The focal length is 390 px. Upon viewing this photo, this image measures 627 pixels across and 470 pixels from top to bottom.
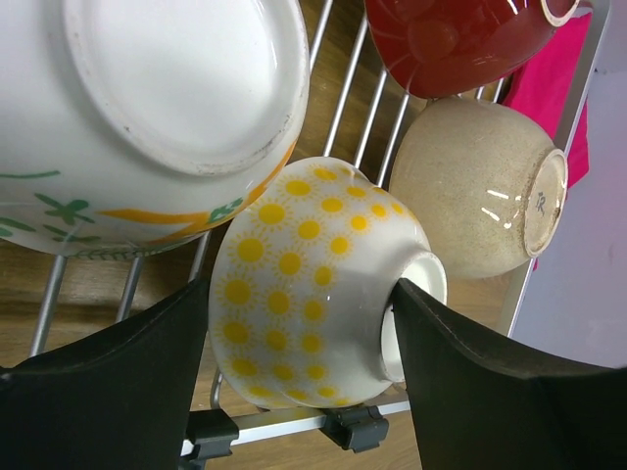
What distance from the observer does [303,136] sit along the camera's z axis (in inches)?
8.85

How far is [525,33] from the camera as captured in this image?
169 mm

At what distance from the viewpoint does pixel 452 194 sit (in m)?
0.194

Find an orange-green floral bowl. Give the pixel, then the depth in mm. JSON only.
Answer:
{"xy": [148, 117], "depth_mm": 77}

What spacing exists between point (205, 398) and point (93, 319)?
82mm

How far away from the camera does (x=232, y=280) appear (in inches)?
5.49

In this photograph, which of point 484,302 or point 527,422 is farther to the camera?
point 484,302

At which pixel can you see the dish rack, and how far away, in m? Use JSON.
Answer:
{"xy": [285, 424], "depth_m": 0.169}

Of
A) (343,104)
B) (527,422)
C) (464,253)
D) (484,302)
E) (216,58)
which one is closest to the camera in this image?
(527,422)

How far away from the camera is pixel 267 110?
0.313 feet

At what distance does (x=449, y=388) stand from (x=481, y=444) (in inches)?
0.63

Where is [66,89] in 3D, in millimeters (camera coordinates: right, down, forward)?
(-46, -27, 69)

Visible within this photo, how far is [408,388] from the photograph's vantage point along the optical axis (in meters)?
0.126

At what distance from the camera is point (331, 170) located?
16.6cm

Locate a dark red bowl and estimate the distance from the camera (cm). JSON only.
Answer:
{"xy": [460, 40], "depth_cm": 17.4}

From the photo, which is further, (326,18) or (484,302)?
(484,302)

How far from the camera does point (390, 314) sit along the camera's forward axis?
0.142 meters

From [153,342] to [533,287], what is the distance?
604mm

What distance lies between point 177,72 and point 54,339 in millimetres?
140

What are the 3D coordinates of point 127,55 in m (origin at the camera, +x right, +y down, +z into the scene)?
(-0.036, -0.035, 0.072)

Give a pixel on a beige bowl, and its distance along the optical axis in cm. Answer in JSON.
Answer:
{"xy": [470, 196], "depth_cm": 19.1}
